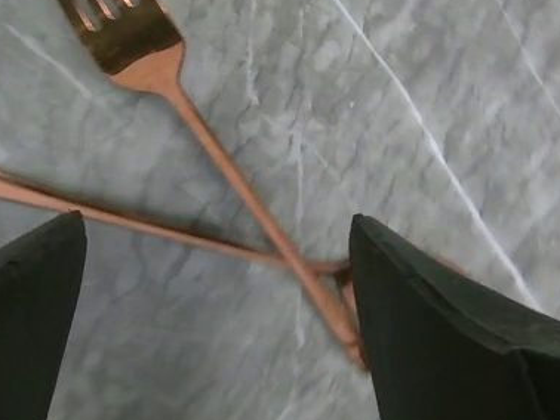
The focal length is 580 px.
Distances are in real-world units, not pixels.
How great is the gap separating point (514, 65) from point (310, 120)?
0.228 feet

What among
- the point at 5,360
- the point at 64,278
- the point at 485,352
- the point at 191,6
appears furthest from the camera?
the point at 191,6

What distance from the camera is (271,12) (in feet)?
0.548

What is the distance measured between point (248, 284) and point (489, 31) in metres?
0.119

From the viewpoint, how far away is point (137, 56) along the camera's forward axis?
0.150 metres

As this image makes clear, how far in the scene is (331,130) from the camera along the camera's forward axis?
0.191 meters

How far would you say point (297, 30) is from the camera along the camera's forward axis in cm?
17.1

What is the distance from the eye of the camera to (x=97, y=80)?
0.548 ft

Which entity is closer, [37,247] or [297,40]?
[37,247]

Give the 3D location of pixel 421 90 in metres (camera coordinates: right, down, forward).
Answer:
(0.046, -0.039, 0.190)

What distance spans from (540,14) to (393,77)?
0.164ft

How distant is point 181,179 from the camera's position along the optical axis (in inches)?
7.48

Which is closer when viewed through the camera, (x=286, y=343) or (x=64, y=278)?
(x=64, y=278)

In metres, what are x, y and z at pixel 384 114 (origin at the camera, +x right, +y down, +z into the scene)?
(0.034, -0.032, 0.192)

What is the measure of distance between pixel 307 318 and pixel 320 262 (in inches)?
1.07

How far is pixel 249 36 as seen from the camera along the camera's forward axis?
169 millimetres

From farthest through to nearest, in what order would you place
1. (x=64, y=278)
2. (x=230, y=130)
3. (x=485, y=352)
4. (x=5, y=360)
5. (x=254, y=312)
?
(x=254, y=312), (x=230, y=130), (x=64, y=278), (x=5, y=360), (x=485, y=352)

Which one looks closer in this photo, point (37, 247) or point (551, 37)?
point (37, 247)

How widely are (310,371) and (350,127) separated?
0.358ft

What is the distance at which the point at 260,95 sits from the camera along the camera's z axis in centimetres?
18.0

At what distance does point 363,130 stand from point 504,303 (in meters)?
0.110

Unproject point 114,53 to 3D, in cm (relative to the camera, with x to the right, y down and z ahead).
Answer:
(-4.4, -4.2, 15.0)

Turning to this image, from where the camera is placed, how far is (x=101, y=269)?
0.664 feet
